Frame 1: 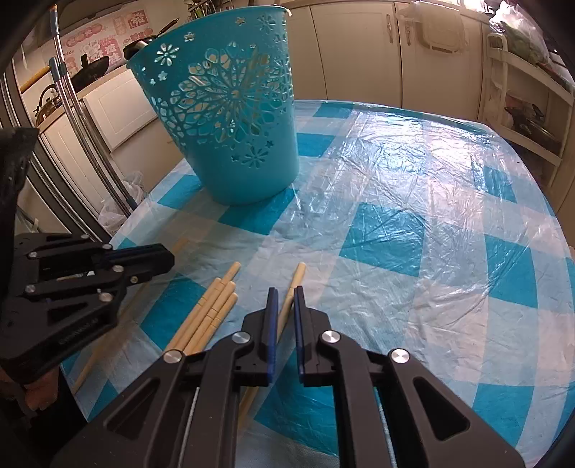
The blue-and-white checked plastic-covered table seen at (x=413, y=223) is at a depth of 15 cm.
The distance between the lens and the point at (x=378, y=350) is 10 cm.
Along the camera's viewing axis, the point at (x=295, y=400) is 9 cm out.
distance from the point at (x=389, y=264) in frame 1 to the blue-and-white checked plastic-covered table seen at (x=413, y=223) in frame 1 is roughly 4 cm
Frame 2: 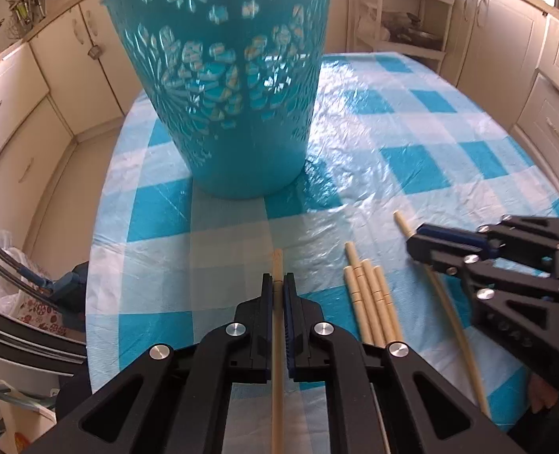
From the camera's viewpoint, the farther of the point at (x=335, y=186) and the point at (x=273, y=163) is the point at (x=335, y=186).
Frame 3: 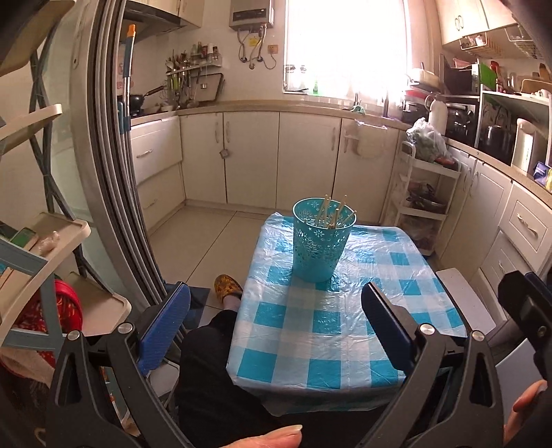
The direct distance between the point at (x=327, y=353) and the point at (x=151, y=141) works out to 131 cm.
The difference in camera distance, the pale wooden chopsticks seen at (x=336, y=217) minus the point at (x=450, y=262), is -46 cm.
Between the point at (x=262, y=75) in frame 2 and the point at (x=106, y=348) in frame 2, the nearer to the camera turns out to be the point at (x=262, y=75) in frame 2.
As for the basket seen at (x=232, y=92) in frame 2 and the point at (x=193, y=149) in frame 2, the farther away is the point at (x=193, y=149) in frame 2.
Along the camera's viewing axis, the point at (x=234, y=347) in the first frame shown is 7 cm out.
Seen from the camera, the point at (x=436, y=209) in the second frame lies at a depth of 17 cm.
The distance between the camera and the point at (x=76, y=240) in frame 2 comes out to 68 cm.
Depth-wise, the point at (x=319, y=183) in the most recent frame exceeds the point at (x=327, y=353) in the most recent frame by 102 cm.
